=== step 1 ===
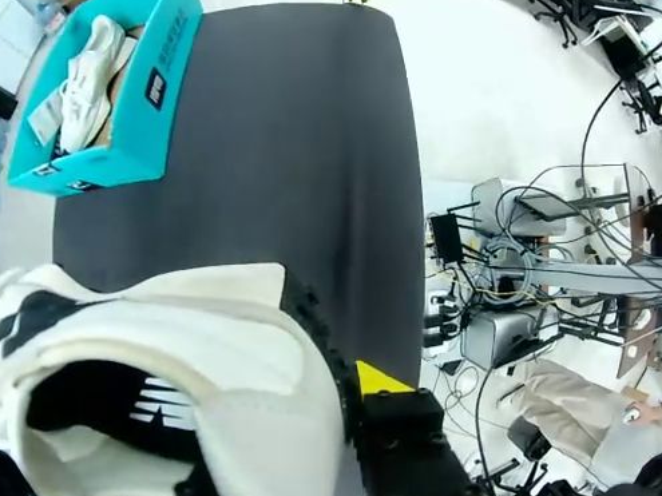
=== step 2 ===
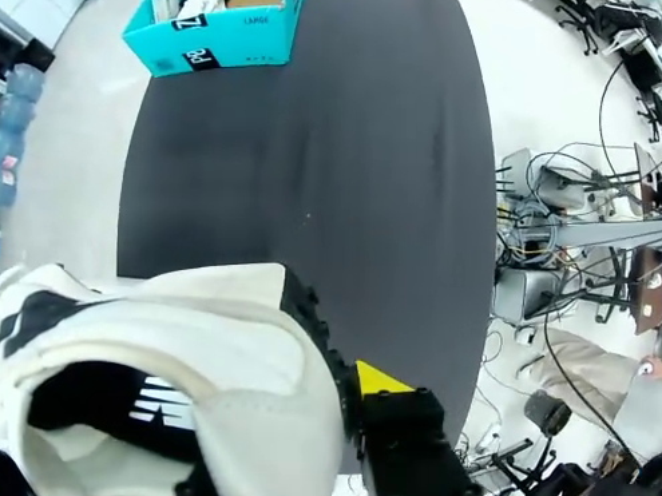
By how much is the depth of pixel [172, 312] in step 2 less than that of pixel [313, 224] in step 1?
13.2 inches
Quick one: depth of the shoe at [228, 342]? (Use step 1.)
approx. 2.8 inches
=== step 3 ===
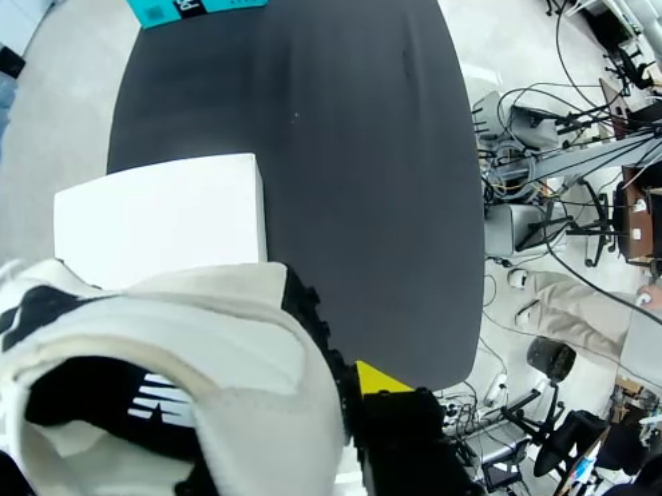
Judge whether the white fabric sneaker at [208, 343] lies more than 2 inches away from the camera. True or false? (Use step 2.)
true
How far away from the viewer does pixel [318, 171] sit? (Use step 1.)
approx. 16.3 inches
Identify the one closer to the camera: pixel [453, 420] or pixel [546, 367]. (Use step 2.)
pixel [453, 420]
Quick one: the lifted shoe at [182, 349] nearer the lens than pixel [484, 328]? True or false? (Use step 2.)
true
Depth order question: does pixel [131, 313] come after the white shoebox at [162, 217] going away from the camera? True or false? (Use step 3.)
false
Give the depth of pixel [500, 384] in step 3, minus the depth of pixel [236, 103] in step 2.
36.2 inches
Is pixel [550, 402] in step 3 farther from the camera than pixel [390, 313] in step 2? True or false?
true
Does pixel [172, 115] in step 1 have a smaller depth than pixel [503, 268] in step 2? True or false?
true
